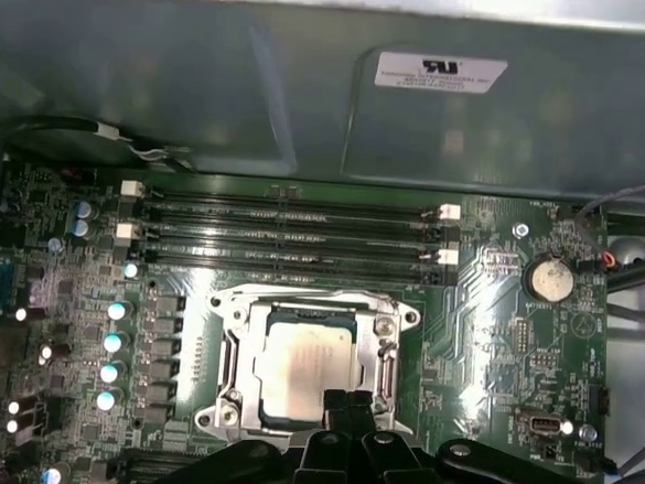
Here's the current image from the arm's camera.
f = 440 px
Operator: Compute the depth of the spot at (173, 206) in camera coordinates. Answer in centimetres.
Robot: around 21.3 centimetres
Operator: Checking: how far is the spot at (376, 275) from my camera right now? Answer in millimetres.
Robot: around 211 millimetres
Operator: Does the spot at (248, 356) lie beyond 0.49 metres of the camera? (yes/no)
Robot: no
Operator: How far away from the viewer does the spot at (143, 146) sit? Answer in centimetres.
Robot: around 19.6 centimetres
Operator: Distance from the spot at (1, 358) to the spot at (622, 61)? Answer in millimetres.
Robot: around 249 millimetres
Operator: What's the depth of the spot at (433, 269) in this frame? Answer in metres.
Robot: around 0.200 metres
